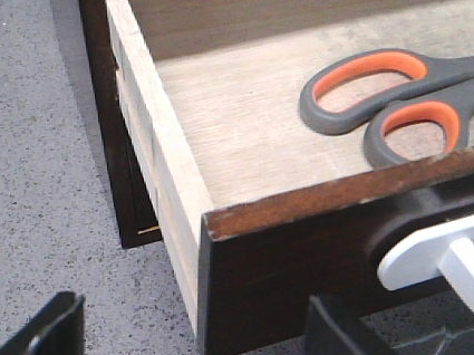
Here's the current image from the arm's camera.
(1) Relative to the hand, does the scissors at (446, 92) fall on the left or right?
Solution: Looks like right.
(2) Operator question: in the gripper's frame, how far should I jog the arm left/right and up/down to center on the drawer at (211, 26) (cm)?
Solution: Move the gripper 1.3 cm right and 4.1 cm up.
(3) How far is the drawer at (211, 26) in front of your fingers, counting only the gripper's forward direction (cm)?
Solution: Approx. 23.7 cm.
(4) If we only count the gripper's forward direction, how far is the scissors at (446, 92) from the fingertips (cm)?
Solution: 16.9 cm more.
